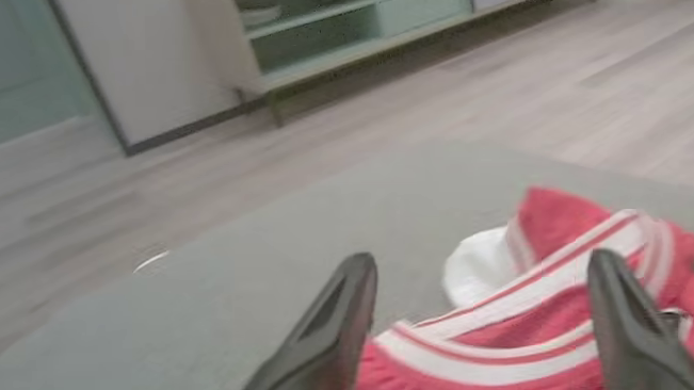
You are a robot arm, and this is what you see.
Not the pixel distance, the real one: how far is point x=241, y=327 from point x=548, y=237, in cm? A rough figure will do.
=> That's roughly 20 centimetres.
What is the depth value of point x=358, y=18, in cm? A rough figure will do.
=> 216 centimetres.
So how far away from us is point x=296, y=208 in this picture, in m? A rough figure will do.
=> Point x=296, y=208 sits about 0.51 metres away.
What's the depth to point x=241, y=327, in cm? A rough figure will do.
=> About 35 centimetres.
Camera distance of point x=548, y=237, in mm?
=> The depth is 253 millimetres.
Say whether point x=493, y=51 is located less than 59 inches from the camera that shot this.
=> no
